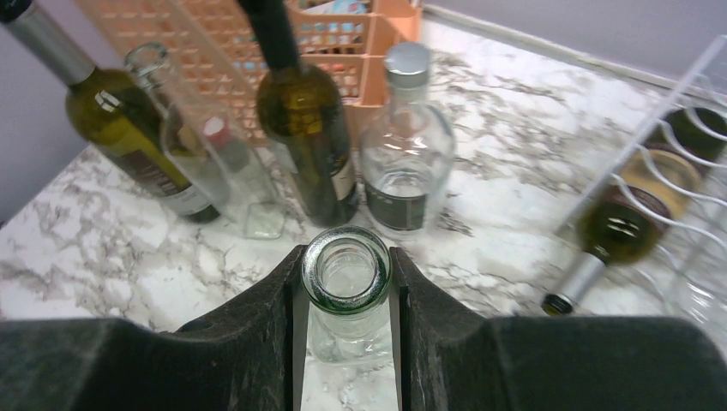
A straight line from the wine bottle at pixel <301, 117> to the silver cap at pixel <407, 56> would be 0.091 m long.
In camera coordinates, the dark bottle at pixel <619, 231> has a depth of 0.362 m.
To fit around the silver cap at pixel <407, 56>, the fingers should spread 0.031 m.
